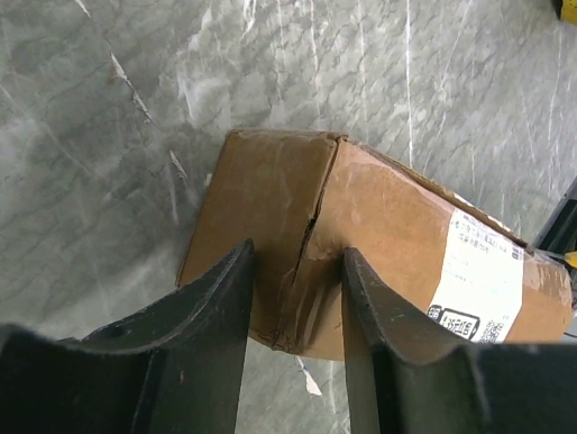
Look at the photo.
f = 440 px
<question>The surface at <408, 55> — depth?
A: 0.53 meters B: 0.26 meters</question>
<answer>B: 0.26 meters</answer>
<question>Of the surface at <445, 175> and the surface at <313, 300>, which one is farther from the camera?
A: the surface at <445, 175> B: the surface at <313, 300></question>
<answer>A: the surface at <445, 175></answer>
<question>Need to know if the surface at <277, 228> is further from the camera than the surface at <377, 123>.
A: Yes B: No</question>
<answer>B: No</answer>
<question>Please tell me the depth of the surface at <574, 184> as seen from the camera.
A: 1.78 meters B: 0.92 meters C: 0.47 meters</question>
<answer>C: 0.47 meters</answer>
<question>How far does the surface at <348, 222> lie from the point of view of this shot?
A: 0.53 meters B: 0.07 meters C: 0.14 meters D: 0.27 meters</question>
<answer>C: 0.14 meters</answer>
<question>Give me the direct distance from the surface at <574, 184> to the surface at <313, 300>.
A: 0.29 meters B: 0.46 meters C: 0.12 meters D: 0.19 meters</question>
<answer>B: 0.46 meters</answer>
